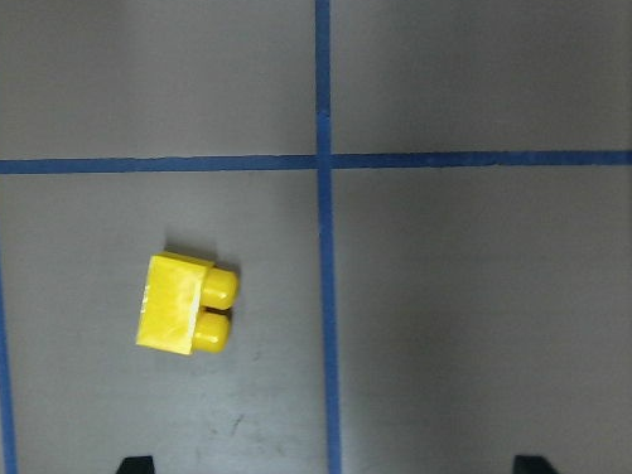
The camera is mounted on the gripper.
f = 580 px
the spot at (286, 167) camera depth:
398 mm.
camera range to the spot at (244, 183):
399 mm.
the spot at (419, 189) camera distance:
398 mm.
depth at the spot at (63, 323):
407 mm.
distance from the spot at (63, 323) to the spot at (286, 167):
193 mm.
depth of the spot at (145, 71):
394 mm.
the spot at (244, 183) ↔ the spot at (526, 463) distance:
293 mm.
